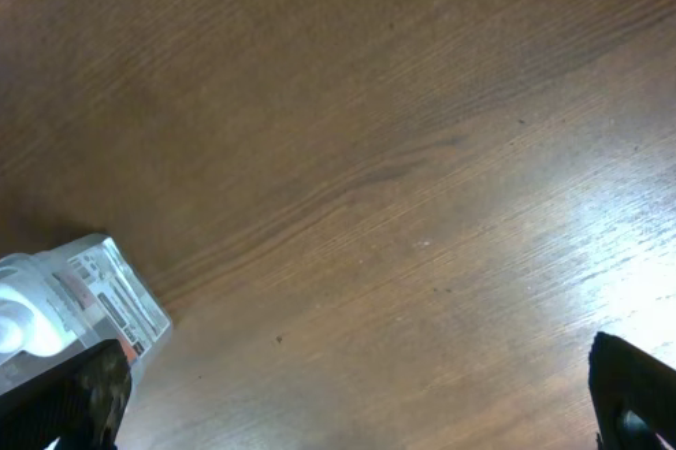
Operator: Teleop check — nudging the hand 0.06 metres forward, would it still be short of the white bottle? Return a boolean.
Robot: True
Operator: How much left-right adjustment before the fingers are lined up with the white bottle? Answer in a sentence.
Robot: The TCP must translate sideways to align with the white bottle, by 0.208 metres to the left.
